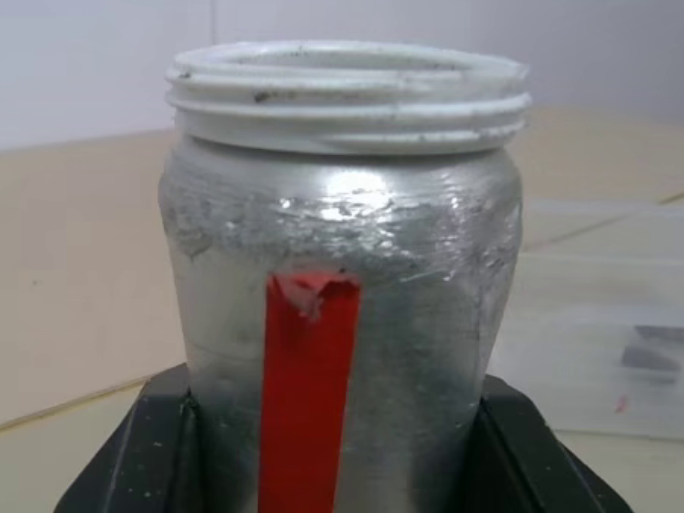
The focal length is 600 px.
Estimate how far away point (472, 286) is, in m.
0.063
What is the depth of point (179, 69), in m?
0.063
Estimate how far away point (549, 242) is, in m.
0.307
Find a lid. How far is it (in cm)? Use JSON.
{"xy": [279, 96], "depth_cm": 5.6}
